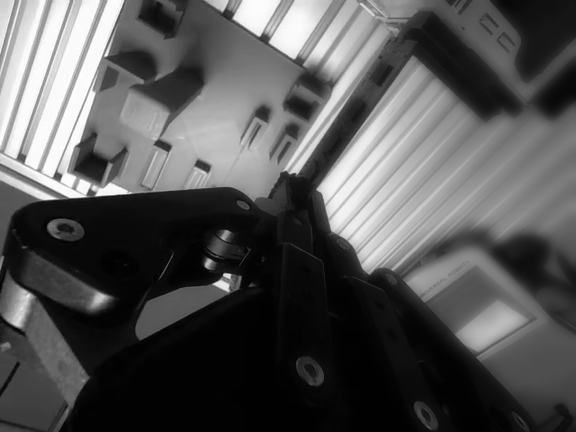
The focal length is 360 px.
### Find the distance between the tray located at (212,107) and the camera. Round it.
36 cm

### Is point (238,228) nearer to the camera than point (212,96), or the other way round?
point (238,228)

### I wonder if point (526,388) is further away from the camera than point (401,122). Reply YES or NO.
YES

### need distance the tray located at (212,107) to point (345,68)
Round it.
14 cm

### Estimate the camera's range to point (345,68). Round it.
35 cm

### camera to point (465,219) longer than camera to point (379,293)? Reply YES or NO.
YES

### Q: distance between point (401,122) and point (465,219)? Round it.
16 cm

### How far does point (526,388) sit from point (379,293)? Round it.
224 cm

